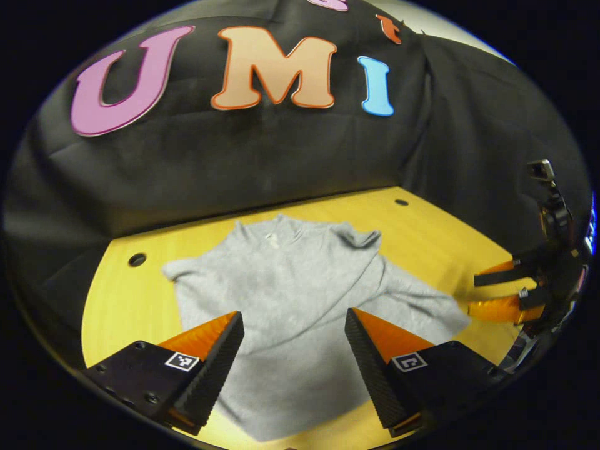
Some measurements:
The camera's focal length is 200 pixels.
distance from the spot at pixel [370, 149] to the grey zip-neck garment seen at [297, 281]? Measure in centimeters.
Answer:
50.7 cm
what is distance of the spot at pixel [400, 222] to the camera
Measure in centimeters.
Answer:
52.5 cm
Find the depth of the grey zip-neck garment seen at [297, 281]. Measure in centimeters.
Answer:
31.9 cm
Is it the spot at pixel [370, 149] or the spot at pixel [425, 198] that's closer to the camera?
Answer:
The spot at pixel [370, 149]
